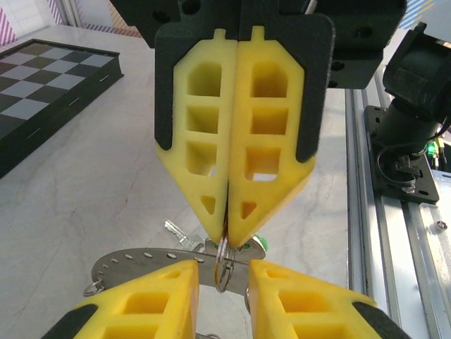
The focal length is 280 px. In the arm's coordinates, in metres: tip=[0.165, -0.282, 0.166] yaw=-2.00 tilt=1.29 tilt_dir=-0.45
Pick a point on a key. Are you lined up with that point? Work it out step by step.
Key: at (193, 243)
Spot straight below the gripper: below the image
Gap right in the image ≈ -0.022 m
Gap up in the image ≈ 0.108 m
Image right, in the arm's axes = (cos(yaw), sin(yaw)) = (cos(-2.00), sin(-2.00)) = (-0.416, -0.909)
Image up, in the arm's axes = (-sin(yaw), cos(yaw)) = (0.909, -0.416)
Move = gap right * image right + gap up * image up = -0.022 * (-0.416, -0.909) + 0.108 * (0.909, -0.416) = (0.107, -0.025) m
New position = tip + move = (0.165, -0.282) + (0.107, -0.025) = (0.272, -0.307) m
Length of the move = sqrt(0.107^2 + (-0.025)^2) = 0.110 m
Lined up (within 0.02 m)? 0.110 >= 0.02, so no
